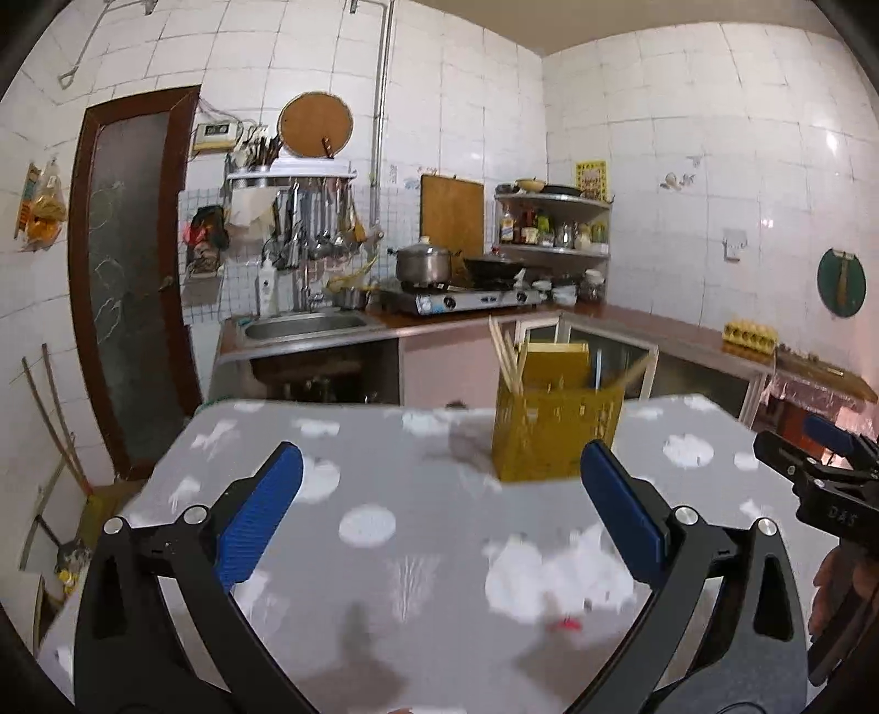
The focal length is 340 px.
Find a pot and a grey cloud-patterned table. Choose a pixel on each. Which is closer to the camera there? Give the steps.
Pot: pixel (423, 263), depth ≈ 138.8 cm
Grey cloud-patterned table: pixel (384, 494), depth ≈ 38.0 cm
Depths: 38.0 < 138.8
Closer to the camera: grey cloud-patterned table
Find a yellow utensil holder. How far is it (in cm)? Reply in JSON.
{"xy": [555, 433], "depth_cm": 39.0}
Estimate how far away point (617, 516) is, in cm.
7.7
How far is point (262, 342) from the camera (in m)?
0.967
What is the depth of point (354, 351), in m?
1.205
